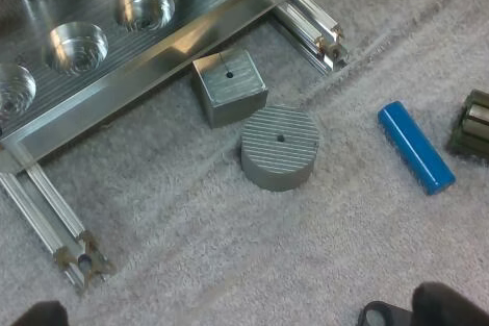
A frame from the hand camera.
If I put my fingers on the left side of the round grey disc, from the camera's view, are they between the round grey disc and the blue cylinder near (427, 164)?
no
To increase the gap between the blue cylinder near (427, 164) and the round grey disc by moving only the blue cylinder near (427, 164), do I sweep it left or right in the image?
right
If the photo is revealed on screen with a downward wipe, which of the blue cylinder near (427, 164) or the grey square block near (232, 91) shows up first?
the grey square block
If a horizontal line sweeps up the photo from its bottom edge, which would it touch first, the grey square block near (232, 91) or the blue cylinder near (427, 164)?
the blue cylinder
